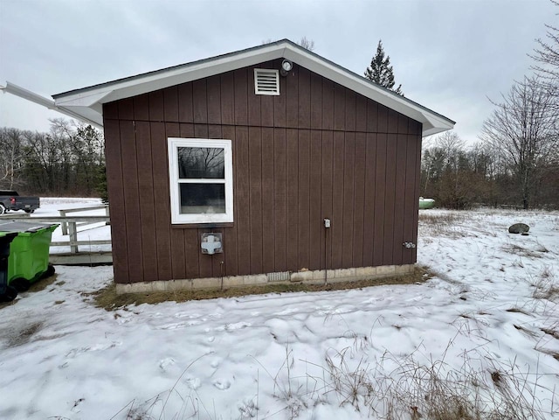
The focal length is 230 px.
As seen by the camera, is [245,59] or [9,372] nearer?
[9,372]

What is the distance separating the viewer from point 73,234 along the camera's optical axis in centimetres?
511

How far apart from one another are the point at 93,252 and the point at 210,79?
4511 millimetres

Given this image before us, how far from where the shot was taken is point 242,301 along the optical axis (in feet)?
11.3

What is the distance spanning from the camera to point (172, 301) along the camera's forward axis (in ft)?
11.2

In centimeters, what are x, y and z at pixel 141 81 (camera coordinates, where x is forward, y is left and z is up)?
(308, 180, 168)

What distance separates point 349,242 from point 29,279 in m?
5.20

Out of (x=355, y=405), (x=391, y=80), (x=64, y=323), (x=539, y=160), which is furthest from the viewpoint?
(x=391, y=80)

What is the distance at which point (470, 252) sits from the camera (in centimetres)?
568

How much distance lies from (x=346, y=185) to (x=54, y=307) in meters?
4.72

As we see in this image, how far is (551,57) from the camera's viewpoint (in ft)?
23.7

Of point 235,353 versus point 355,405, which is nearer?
point 355,405

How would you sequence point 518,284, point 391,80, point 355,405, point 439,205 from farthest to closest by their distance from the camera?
point 391,80, point 439,205, point 518,284, point 355,405

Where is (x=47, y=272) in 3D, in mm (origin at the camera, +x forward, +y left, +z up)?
(4273, 4225, -1138)

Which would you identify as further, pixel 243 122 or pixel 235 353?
pixel 243 122

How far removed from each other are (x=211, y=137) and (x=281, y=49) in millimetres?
1646

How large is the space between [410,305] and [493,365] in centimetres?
119

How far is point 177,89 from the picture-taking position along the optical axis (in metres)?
3.38

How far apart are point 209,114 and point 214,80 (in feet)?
1.62

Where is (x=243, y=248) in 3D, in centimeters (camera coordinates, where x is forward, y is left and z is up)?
(378, 58, -63)

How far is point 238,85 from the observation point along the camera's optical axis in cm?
354

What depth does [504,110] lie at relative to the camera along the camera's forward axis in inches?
614

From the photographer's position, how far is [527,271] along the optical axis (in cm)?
442
